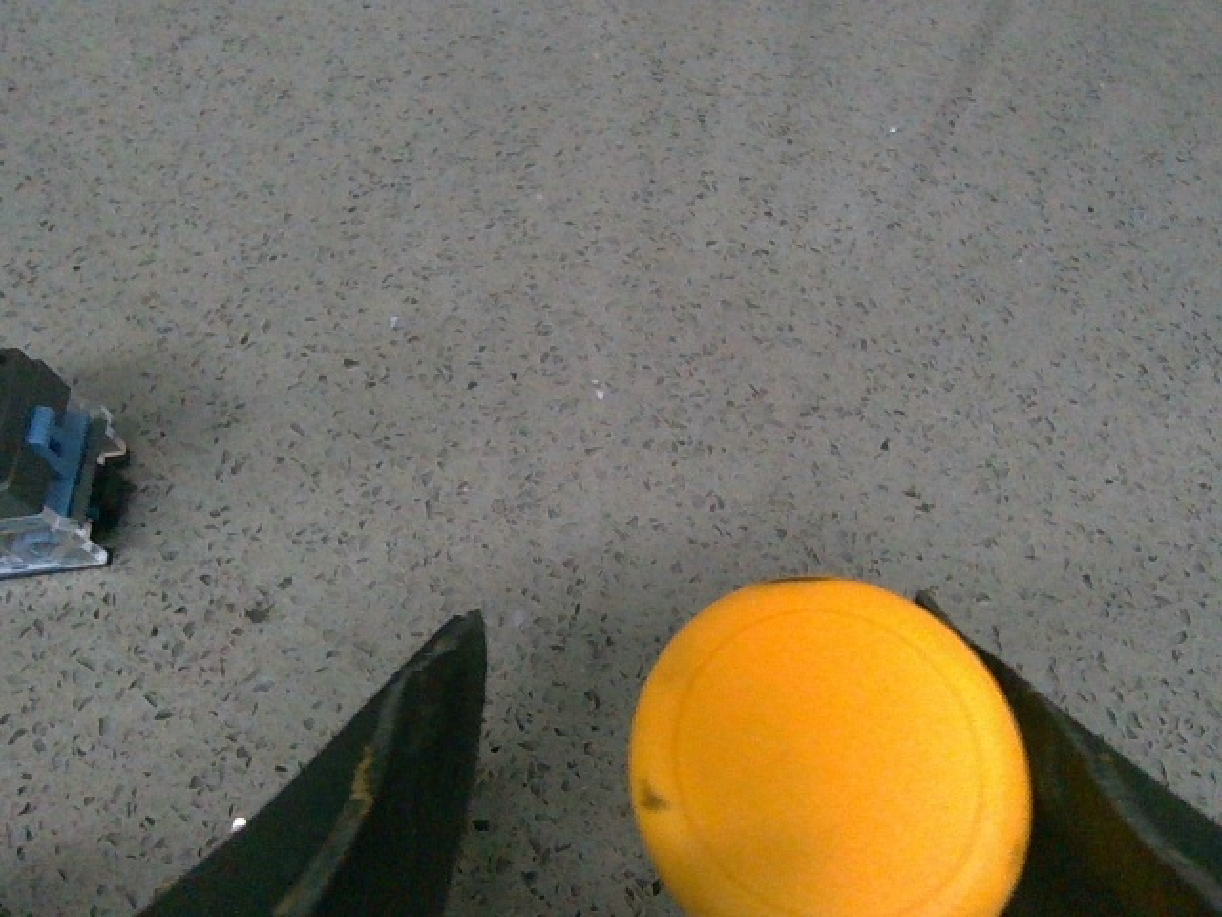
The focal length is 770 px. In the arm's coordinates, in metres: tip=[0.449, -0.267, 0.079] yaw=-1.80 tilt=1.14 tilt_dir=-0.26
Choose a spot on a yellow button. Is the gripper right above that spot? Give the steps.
Yellow button: pixel (829, 765)
Spot straight below the gripper: (633, 739)
Offset right in the image ≈ 0.009 m
Offset up in the image ≈ -0.024 m
Image right, in the arm's axes = (cos(yaw), sin(yaw)) = (cos(-1.80), sin(-1.80)) = (-0.227, -0.974)
Image up, in the arm's axes = (-sin(yaw), cos(yaw)) = (0.974, -0.227)
Move = offset right × image right + offset up × image up = 0.009 × (-0.227, -0.974) + (-0.024) × (0.974, -0.227) = (-0.025, -0.003) m
New position = tip + move = (0.449, -0.267) + (-0.025, -0.003) = (0.424, -0.270) m
Length of the move = √((-0.025)² + (-0.003)²) = 0.025 m
Lined up (within 0.02 m)? 0.025 ≥ 0.02, so no
